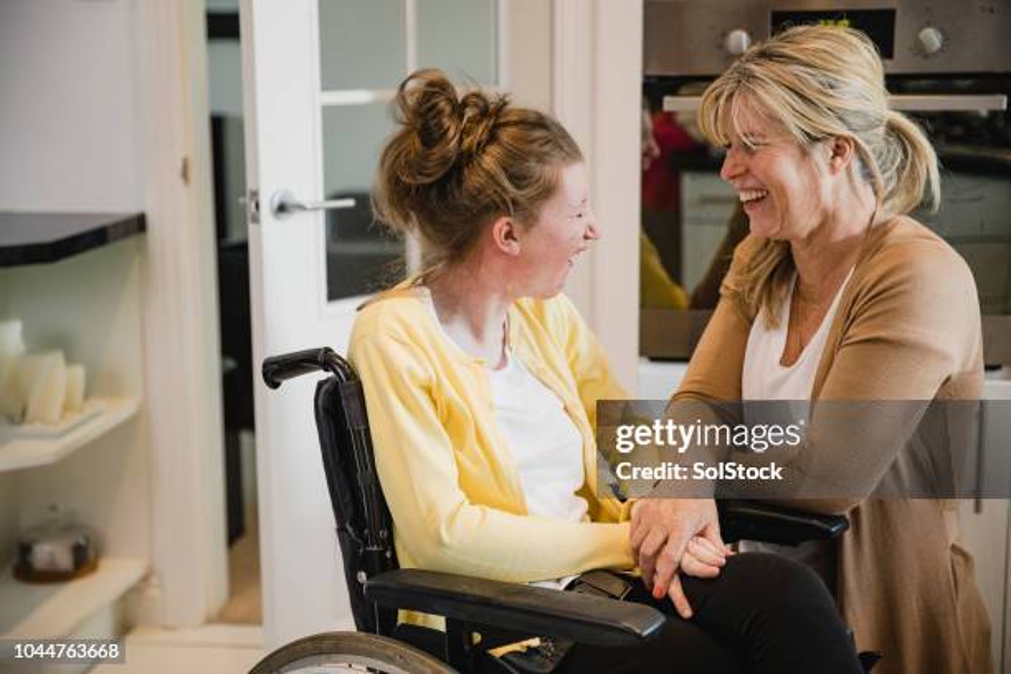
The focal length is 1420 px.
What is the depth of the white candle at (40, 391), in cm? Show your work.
Edge pixels: (42, 352), (42, 423)
Actual size ≈ 11.3 cm
Size in pixels = 423 − 352 = 71 px
Depth = focal length × actual size ÷ size in pixels = 1420 × 11.3 ÷ 71 = 226.0 cm
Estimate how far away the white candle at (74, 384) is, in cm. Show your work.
Edge pixels: (76, 363), (74, 411)
Actual size ≈ 7.9 cm
Size in pixels = √((76 − 74)² + (411 − 363)²) = 48 px
Depth = focal length × actual size ÷ size in pixels = 1420 × 7.9 ÷ 48 = 233.7 cm
